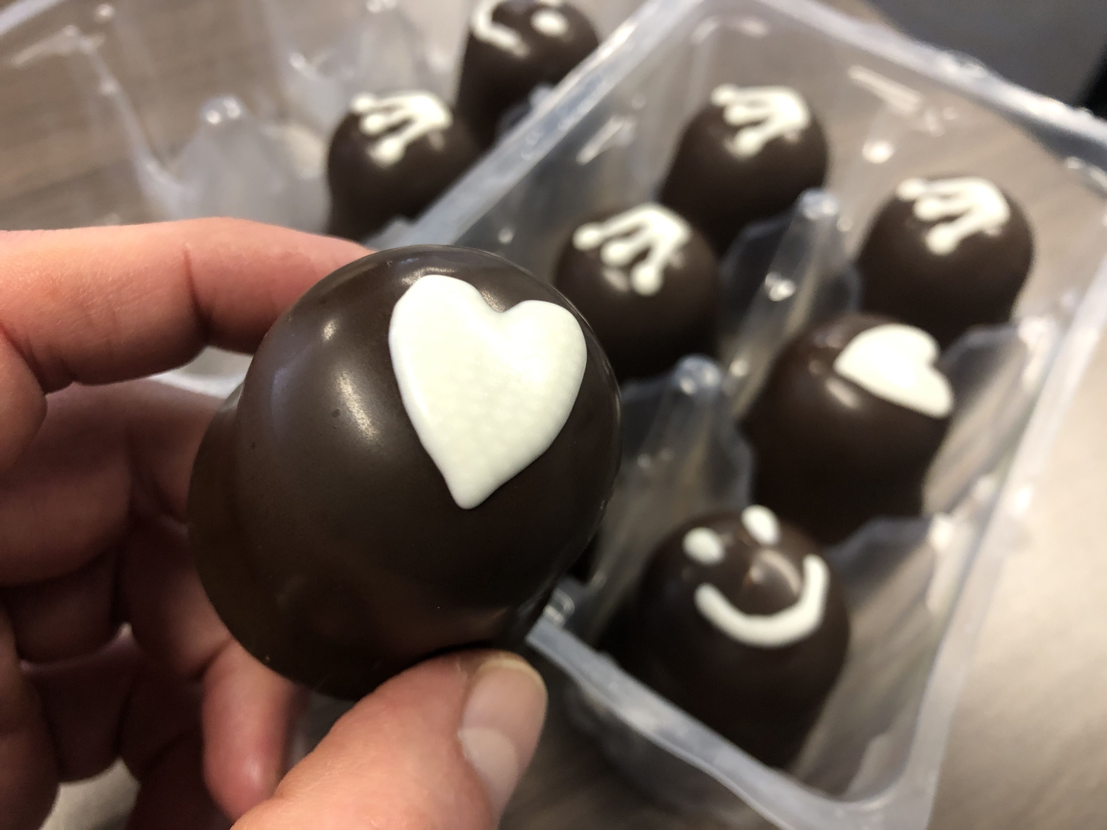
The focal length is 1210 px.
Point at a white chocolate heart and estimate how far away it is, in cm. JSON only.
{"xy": [484, 381], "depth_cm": 10.5}
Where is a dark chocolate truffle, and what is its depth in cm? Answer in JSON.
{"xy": [404, 468], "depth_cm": 10.2}
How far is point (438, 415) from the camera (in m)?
0.103
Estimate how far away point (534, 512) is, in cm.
10.6
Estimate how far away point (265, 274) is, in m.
0.147
